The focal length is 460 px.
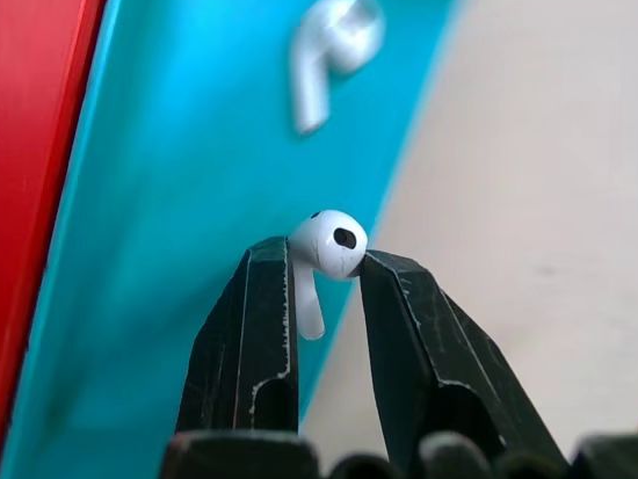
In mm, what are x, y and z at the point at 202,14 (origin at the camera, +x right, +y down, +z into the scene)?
(-26, -51, 101)

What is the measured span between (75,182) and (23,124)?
0.015 meters

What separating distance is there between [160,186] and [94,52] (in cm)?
3.1

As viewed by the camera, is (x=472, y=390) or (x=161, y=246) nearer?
(x=472, y=390)

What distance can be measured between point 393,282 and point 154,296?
61 mm

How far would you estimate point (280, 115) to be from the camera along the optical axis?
115mm

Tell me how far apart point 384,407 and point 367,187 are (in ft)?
0.204

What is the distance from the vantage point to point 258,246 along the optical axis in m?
0.093

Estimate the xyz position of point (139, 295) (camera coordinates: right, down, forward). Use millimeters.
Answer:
(-43, 13, 108)

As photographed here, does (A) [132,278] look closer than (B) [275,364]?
No

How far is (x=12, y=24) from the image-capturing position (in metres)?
0.081

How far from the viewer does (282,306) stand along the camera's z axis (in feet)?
0.233

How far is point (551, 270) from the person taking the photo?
0.149 meters

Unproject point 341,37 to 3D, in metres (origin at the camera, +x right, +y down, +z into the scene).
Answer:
(0.005, -0.048, 0.109)

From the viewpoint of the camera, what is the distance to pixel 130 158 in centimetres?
10.0

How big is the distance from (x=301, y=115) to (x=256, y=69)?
16mm

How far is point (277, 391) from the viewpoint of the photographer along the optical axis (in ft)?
0.200

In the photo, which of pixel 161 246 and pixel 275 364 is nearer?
pixel 275 364

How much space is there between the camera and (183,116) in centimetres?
10.5

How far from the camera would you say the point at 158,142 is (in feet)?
0.337

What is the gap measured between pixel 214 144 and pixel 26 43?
0.043 m
